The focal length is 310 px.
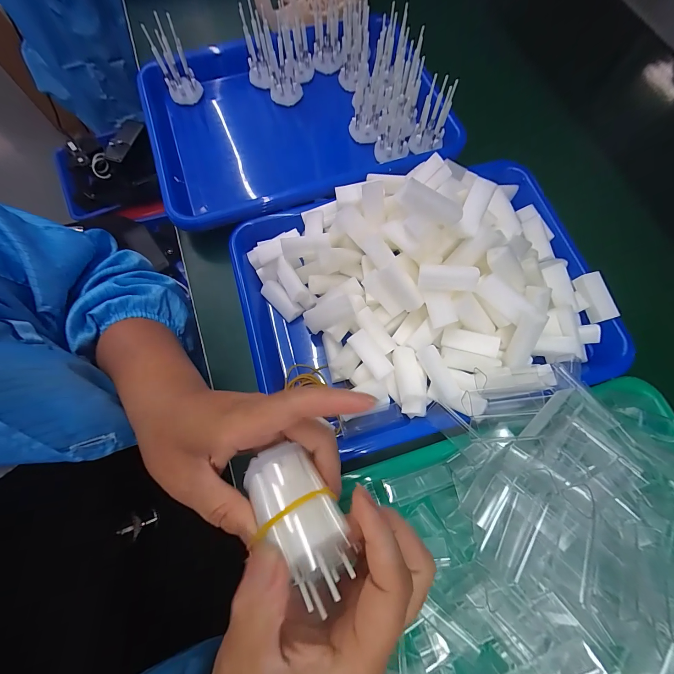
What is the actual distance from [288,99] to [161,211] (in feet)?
1.599

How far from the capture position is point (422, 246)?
0.252 metres

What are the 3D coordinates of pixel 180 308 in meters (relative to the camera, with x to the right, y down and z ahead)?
(-0.152, -0.028, 0.301)

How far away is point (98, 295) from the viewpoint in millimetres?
248

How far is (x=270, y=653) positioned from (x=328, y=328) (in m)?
0.203

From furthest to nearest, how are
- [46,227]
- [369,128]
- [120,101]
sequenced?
[120,101]
[369,128]
[46,227]

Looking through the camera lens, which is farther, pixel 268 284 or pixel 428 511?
pixel 268 284

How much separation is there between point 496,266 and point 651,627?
24.6 centimetres

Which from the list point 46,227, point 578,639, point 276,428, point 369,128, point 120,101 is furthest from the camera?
point 120,101

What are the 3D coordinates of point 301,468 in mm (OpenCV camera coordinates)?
(-19, 71, 167)

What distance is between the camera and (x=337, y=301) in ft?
0.860

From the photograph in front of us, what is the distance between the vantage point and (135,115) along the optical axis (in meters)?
0.855

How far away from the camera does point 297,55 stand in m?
0.380

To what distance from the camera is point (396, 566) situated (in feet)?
0.436

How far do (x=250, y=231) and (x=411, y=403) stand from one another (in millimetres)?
230

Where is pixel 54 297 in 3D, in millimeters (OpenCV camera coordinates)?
(-211, -30, 231)

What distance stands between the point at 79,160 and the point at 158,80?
22.40 inches

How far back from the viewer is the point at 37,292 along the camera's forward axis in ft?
0.727

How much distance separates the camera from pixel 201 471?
0.546 feet

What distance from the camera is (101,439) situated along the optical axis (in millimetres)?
185

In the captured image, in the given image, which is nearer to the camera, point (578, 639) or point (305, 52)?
point (578, 639)

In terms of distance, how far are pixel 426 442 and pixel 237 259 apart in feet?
0.830

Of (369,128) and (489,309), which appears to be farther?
(369,128)
